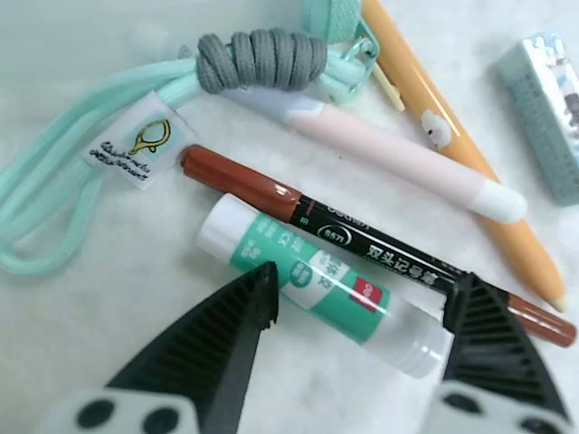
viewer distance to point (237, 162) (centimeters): 13.1
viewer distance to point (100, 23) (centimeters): 14.8
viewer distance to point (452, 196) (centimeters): 13.3
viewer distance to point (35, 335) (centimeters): 13.3
